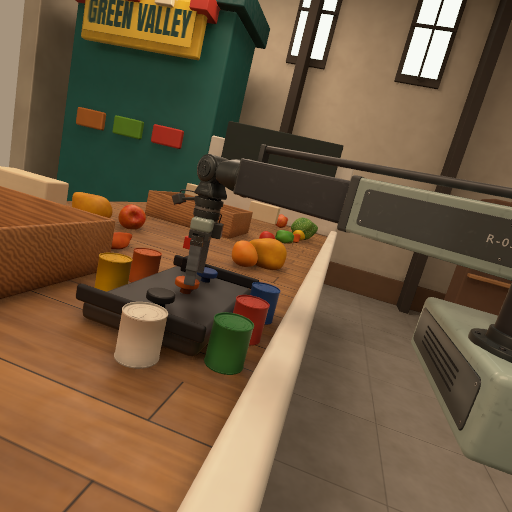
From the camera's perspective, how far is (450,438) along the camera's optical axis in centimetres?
214.6

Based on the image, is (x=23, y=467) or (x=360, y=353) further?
(x=360, y=353)

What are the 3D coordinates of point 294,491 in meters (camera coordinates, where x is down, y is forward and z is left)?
(0.997, 1.490, -0.163)

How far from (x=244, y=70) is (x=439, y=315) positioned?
4.356 metres

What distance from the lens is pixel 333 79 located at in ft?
15.909

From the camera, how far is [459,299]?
3608mm

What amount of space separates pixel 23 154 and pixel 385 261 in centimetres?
510.3

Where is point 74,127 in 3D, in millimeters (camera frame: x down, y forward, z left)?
(-1530, 4190, 2161)

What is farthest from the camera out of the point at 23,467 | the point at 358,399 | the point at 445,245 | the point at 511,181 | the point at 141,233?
the point at 511,181

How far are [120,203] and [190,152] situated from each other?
1.757 meters

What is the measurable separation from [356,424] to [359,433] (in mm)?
76

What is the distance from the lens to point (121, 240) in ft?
4.137

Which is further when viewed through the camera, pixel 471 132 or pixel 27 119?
pixel 27 119

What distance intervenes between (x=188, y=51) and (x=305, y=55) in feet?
5.743

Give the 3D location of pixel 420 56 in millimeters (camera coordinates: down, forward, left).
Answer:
(-2548, 4495, -2101)

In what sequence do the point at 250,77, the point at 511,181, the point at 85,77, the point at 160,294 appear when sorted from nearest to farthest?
the point at 160,294
the point at 85,77
the point at 511,181
the point at 250,77

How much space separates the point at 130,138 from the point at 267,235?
2.800 m

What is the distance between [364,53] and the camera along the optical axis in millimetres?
4710

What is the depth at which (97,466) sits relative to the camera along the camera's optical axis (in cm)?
39.8

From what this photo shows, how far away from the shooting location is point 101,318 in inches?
27.52

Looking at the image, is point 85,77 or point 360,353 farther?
point 85,77

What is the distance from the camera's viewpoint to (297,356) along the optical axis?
0.635 metres

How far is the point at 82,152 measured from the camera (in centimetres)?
421.2
